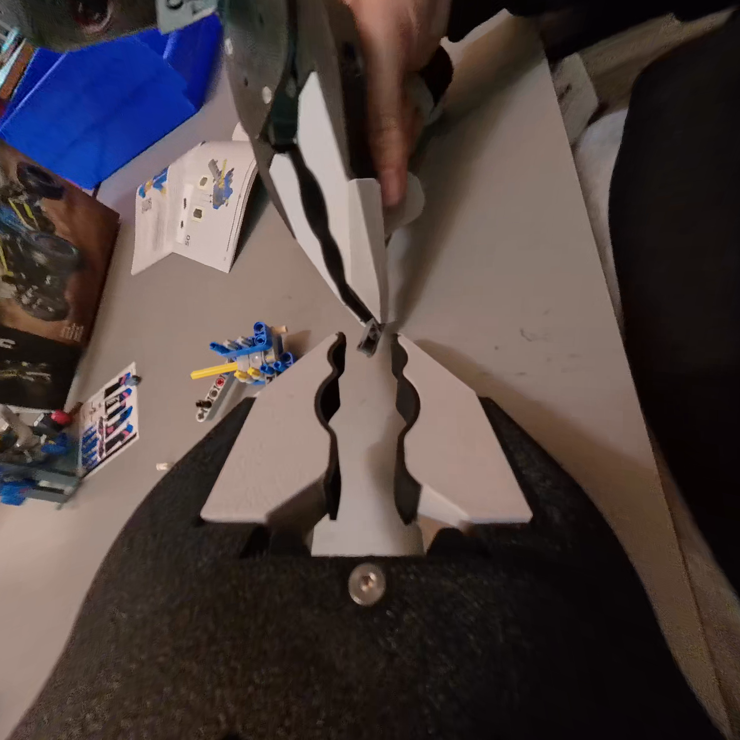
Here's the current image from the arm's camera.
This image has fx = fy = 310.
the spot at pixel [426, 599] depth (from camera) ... 48 millimeters
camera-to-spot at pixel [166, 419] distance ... 242 millimeters
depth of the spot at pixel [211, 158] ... 280 millimeters
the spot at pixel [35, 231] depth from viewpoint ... 316 millimeters
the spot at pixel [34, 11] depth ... 100 millimeters
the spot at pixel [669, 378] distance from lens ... 117 millimeters
